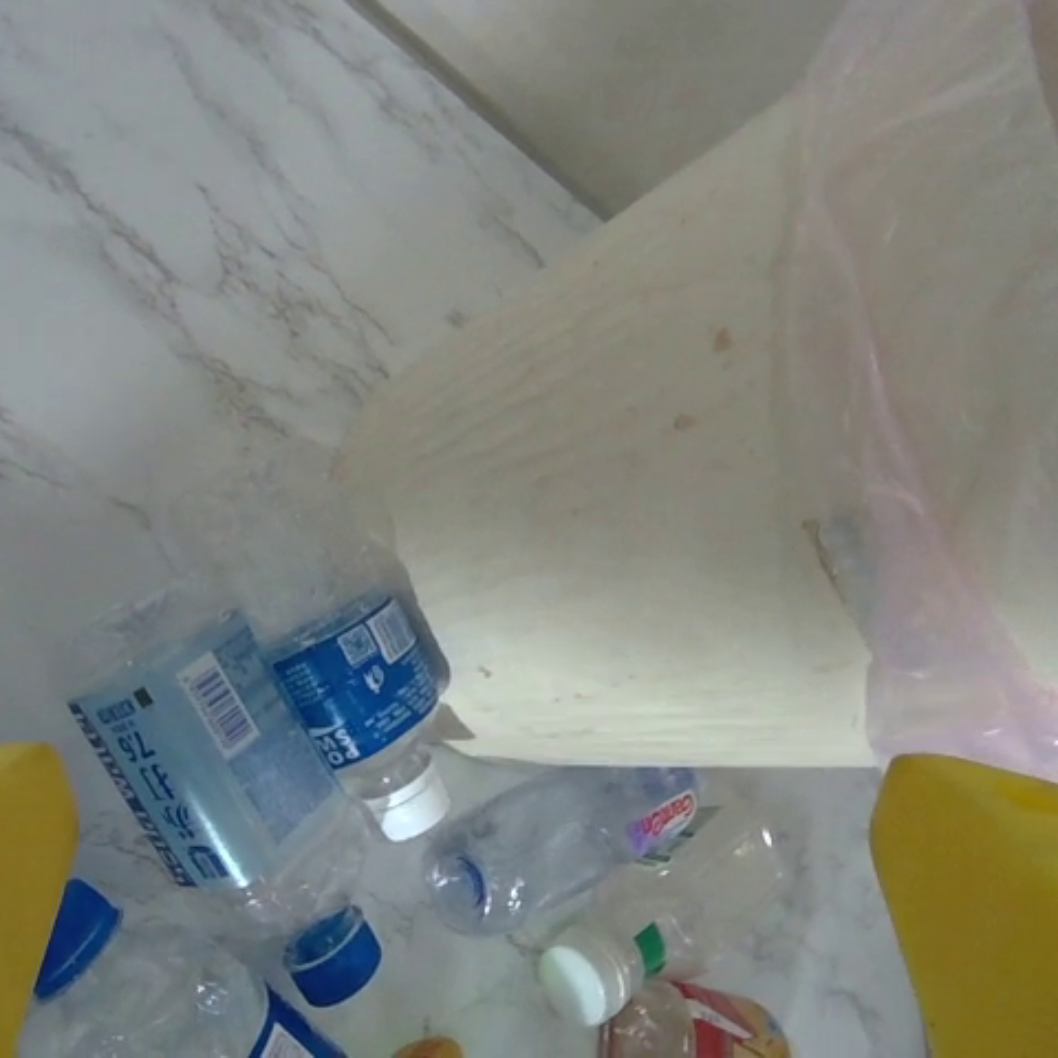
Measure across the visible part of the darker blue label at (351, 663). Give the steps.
Real size ≈ 5.1 cm
Opposite edges: (327, 622), (396, 740)
Size in pixels = √((396 - 327)² + (740 - 622)²) = 137 px
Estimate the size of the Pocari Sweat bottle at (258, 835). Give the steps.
Real size ≈ 16.2 cm
Opposite edges: (124, 609), (353, 993)
Size in pixels = √((353 - 124)² + (993 - 609)²) = 447 px
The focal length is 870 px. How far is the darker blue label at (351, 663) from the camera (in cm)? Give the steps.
Depth = focal length · real size / size in pixels = 870 · 5.1 / 137 = 32.4 cm
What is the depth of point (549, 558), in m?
0.294
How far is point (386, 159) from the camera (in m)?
0.491
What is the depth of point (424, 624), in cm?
35.0
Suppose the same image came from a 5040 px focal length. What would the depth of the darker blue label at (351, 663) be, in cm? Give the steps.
Depth = focal length · real size / size in pixels = 5040 · 5.1 / 137 = 187.6 cm
